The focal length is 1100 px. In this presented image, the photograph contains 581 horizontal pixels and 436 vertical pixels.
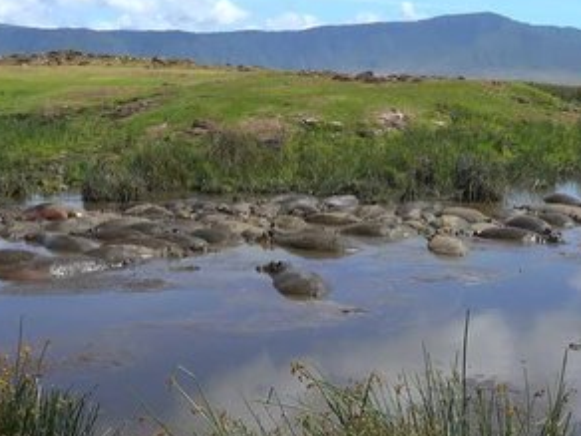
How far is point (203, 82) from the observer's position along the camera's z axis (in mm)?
42737

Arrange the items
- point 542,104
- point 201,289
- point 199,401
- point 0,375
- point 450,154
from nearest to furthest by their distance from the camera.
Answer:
point 0,375 < point 199,401 < point 201,289 < point 450,154 < point 542,104

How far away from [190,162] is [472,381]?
1703 cm

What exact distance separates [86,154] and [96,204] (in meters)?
5.85

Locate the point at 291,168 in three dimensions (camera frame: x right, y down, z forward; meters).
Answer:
(0.03, -1.22, 26.94)

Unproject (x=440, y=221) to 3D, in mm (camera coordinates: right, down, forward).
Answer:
(2787, 73, 20389)

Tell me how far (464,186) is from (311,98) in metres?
10.3

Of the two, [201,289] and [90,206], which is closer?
[201,289]

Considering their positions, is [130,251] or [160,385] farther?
[130,251]

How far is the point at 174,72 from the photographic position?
170 feet

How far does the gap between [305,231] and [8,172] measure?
994cm

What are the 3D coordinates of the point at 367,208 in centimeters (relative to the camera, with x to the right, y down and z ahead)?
(153, -20, 2202)

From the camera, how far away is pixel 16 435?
669 centimetres

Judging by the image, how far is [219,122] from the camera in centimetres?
3162

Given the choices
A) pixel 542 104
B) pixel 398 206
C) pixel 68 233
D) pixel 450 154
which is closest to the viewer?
pixel 68 233

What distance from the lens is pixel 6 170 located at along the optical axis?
2621 cm

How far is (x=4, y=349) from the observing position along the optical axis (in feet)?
38.7

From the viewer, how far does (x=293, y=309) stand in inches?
547

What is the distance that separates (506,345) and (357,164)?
1478 centimetres

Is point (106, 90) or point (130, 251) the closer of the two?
point (130, 251)

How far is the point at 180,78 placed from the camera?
47594 millimetres

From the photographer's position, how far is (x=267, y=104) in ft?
111

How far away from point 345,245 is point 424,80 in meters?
24.1
